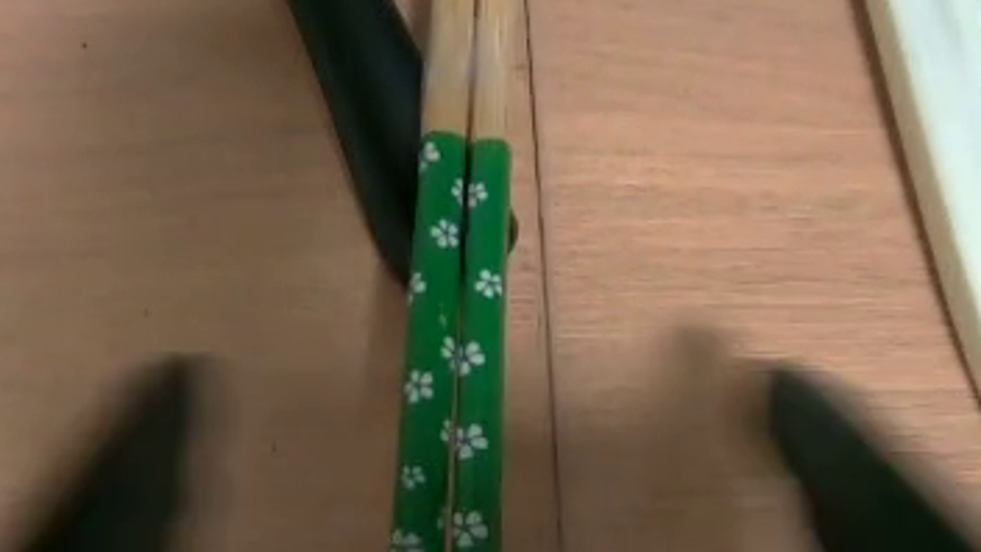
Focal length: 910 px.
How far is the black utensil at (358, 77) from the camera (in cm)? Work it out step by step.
Physical size ≈ 1.8 cm
Edge pixels: (324, 92), (419, 53)
Size in pixels = √((419 - 324)² + (92 - 53)²) = 103 px
Distance = focal length · physical size / size in pixels = 910 · 1.8 / 103 = 15.9 cm
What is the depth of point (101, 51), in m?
0.171
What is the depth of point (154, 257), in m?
0.158
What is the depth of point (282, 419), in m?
0.149
